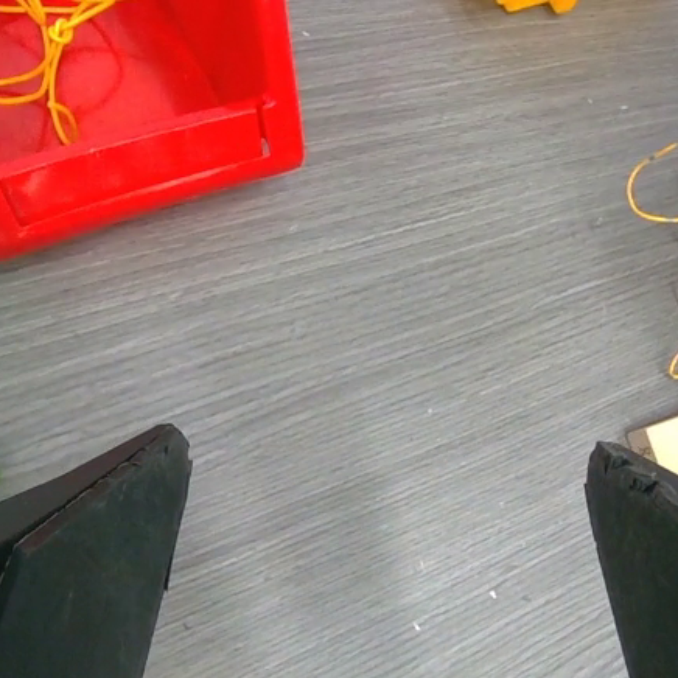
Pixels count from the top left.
Poking the red plastic bin seen at (174, 76) so it moves toward the image's vertical centre line: right or left side?

left

Pushing it toward the image centre, which direction does the red plastic bin seen at (174, 76) go: left or right?

right

